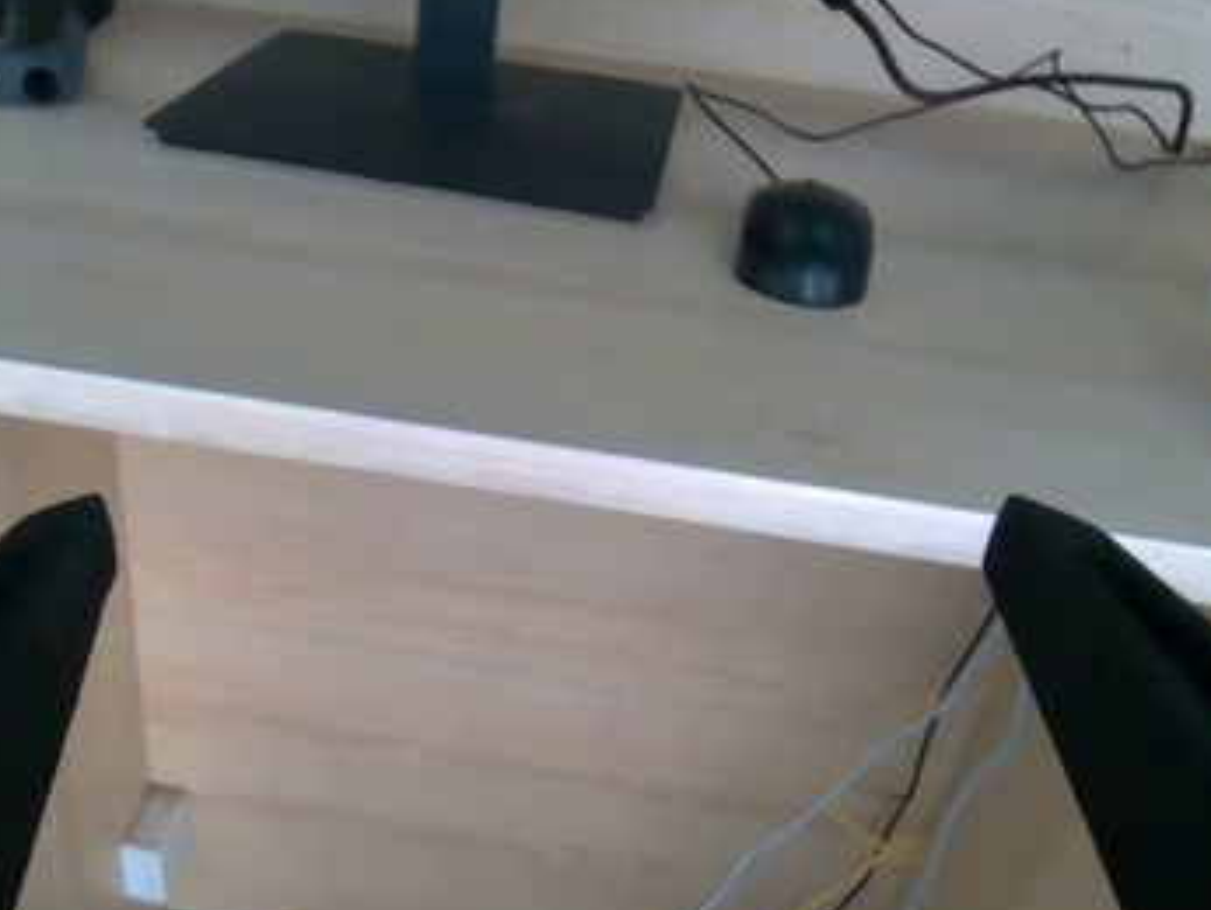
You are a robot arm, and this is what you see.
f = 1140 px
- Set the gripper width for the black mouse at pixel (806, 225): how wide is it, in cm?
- A gripper closing on the black mouse at pixel (806, 225) needs an opening of about 5 centimetres.
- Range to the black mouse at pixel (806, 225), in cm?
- The distance from the camera to the black mouse at pixel (806, 225) is 42 centimetres.
